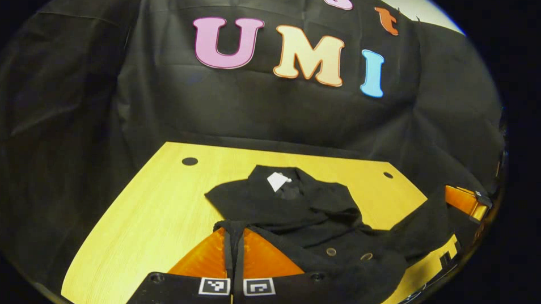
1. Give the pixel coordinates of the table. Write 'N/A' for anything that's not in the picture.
x=146, y=212
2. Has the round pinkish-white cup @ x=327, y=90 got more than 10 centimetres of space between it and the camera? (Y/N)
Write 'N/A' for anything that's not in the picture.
N/A
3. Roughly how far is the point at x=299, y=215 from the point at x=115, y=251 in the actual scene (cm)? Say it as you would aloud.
Thirty-six centimetres
